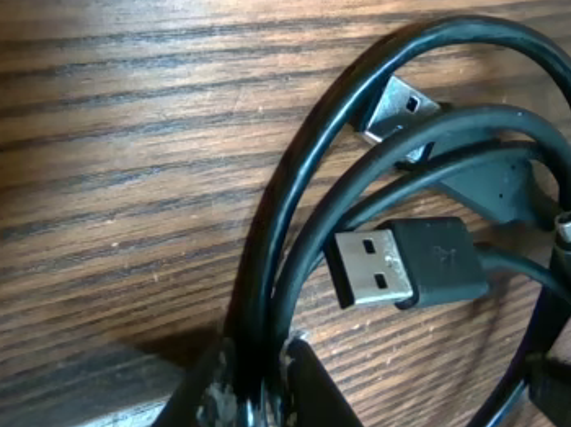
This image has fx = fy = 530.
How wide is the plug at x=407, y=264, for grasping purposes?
Close to 1.5cm.

